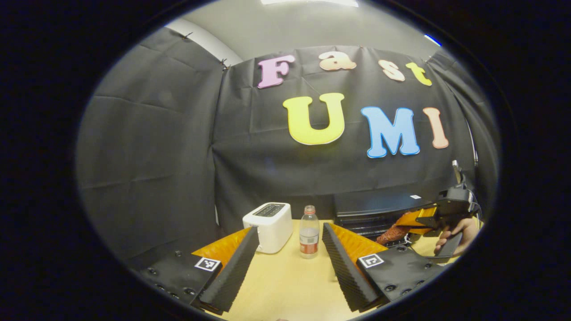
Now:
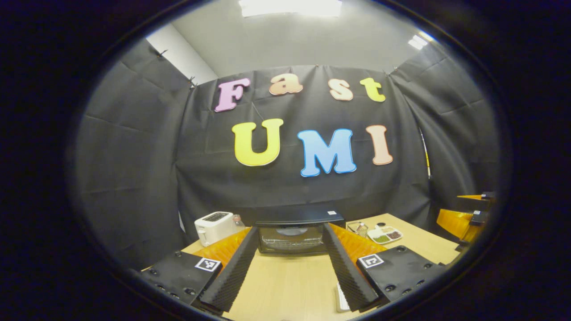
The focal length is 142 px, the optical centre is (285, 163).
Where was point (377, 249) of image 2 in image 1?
on the gripper
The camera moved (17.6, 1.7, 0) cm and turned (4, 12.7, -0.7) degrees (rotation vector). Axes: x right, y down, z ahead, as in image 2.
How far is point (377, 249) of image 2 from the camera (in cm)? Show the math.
Same point in image 1: it moves with the camera, so can't triangulate
Depth by eye: about 6.9 cm
